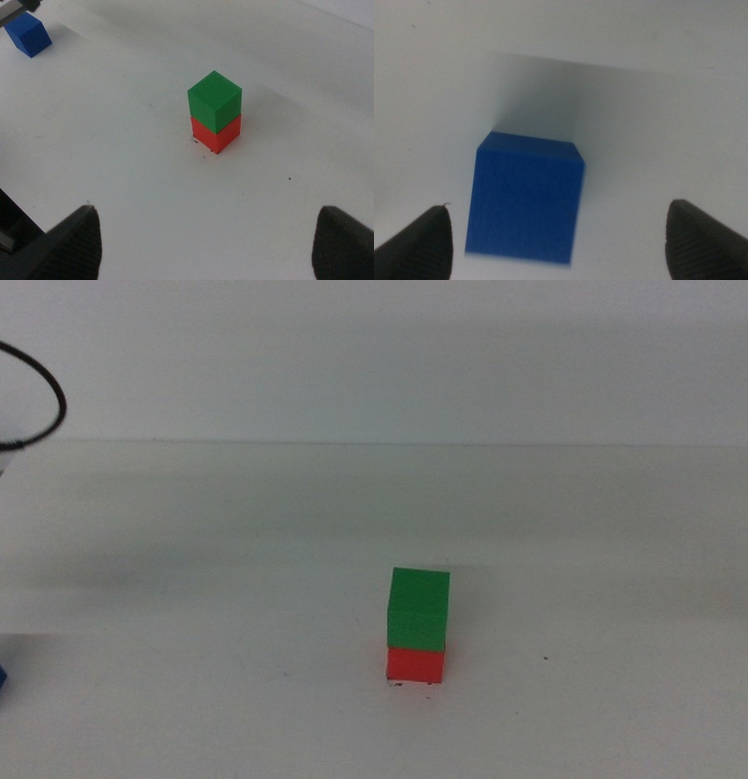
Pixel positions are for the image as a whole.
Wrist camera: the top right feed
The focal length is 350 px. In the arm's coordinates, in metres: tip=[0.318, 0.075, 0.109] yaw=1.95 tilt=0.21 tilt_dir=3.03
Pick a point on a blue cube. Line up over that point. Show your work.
Blue cube: pixel (526, 197)
Going straight down, the gripper lands at: (544, 188)
Error right in the picture ~ -0.009 m
Error up in the picture ~ -0.005 m
Picture right, in the arm's axes = (cos(yaw), sin(yaw)) = (cos(1.95), sin(1.95)) = (-0.370, 0.929)
Picture up, in the arm's axes = (-sin(yaw), cos(yaw)) = (-0.929, -0.370)
Move = error right * picture right + error up * picture up = -0.009 * (-0.370, 0.929) + (-0.005) * (-0.929, -0.370) = (0.008, -0.007) m
Target = tip + move = (0.318, 0.075) + (0.008, -0.007) = (0.326, 0.068) m
Length of the move = sqrt(0.008**2 + (-0.007)**2) = 0.011 m
Lined up already (within 0.02 m)? 0.011 < 0.02, so yes
